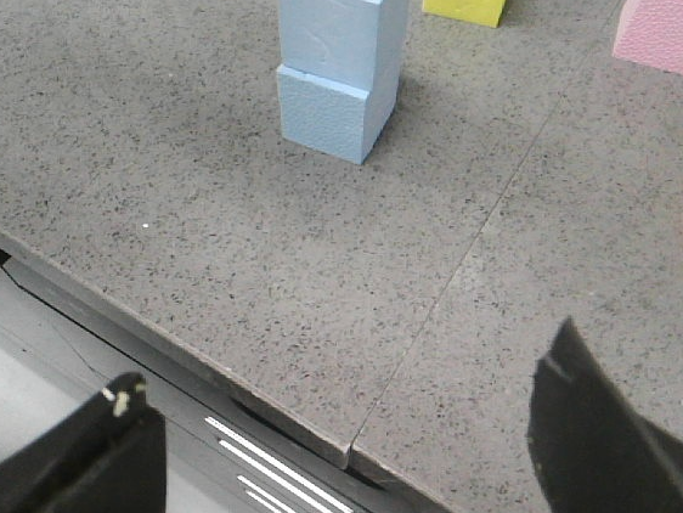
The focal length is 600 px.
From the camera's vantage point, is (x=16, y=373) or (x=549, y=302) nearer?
(x=549, y=302)

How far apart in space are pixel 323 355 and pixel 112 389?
22.9 cm

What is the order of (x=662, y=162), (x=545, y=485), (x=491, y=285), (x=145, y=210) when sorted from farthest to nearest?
(x=662, y=162) > (x=145, y=210) > (x=491, y=285) > (x=545, y=485)

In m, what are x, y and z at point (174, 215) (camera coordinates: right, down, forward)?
(-0.105, -0.026, 0.375)

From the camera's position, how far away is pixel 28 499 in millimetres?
73

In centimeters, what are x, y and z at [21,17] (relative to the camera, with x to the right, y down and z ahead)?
(-25.5, -19.0, 47.3)

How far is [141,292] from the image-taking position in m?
0.346

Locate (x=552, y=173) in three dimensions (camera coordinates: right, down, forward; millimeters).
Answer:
(140, -55, 401)

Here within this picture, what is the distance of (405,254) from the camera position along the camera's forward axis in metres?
0.364

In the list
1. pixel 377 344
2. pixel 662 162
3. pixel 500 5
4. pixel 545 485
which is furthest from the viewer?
pixel 500 5

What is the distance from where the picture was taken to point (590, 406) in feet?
0.311

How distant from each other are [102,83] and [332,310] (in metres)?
0.250

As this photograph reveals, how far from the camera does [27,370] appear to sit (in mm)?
1162

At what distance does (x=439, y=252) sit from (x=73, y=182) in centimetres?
23.9

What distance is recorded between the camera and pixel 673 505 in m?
0.071

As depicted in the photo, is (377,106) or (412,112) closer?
(377,106)

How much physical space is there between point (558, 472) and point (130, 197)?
335 mm

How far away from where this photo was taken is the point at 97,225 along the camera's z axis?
37.0 centimetres

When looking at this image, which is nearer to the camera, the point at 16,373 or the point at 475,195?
the point at 475,195

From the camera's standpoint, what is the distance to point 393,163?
402 millimetres

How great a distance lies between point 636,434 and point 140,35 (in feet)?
1.546

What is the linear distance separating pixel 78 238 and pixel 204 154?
0.097 meters

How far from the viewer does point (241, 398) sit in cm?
33.3
